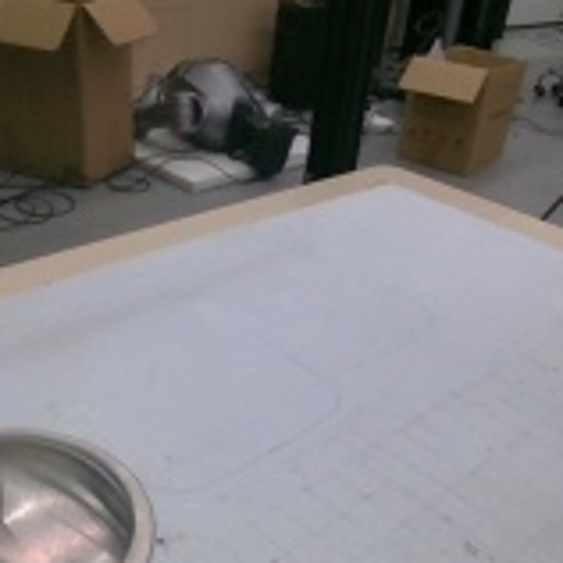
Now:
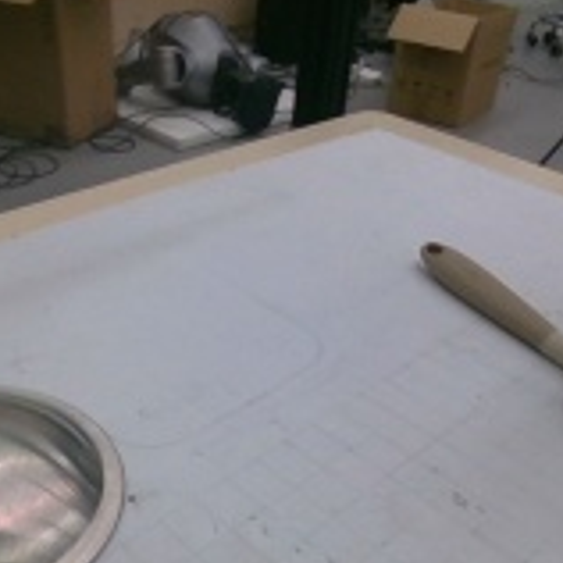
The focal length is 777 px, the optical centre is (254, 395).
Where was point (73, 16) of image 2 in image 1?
[94, 61]
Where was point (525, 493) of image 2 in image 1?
[533, 544]
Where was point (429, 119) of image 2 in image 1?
[439, 167]
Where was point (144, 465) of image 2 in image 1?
[172, 508]
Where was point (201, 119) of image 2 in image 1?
[215, 162]
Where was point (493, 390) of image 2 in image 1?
[503, 443]
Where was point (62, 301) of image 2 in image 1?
[92, 347]
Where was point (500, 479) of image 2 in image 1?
[509, 529]
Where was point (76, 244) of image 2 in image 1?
[105, 292]
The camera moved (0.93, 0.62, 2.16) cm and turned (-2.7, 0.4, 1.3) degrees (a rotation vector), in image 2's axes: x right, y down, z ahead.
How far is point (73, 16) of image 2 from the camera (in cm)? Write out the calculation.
Match in image 1: (94, 61)
Lens distortion: small
With the camera's turn undone = (94, 61) rotated by (2.7, -0.4, -1.3) degrees = (77, 20)
Disparity in x = 77 − 73 = 4 px, too small to triangulate
Depth by eye ≈ 211.3 cm
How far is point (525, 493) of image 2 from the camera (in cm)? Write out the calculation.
Match in image 1: (533, 544)
Lens distortion: small
With the camera's turn undone = (533, 544) rotated by (2.7, -0.4, -1.3) degrees = (528, 500)
Disparity in y = 500 − 493 = 7 px, too small to triangulate
Depth by eye ≈ 35.8 cm
